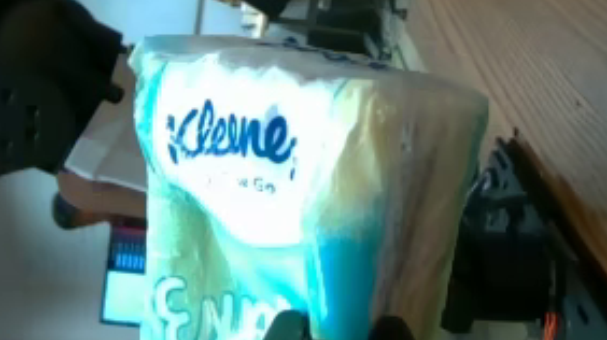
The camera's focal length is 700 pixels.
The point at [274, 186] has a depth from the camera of 10 cm.
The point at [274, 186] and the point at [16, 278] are 549 cm apart.
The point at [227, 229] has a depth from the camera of 10 cm.
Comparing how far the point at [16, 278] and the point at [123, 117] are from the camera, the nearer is the point at [123, 117].
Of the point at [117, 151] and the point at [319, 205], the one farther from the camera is the point at [117, 151].
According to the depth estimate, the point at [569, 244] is 52 cm from the camera.
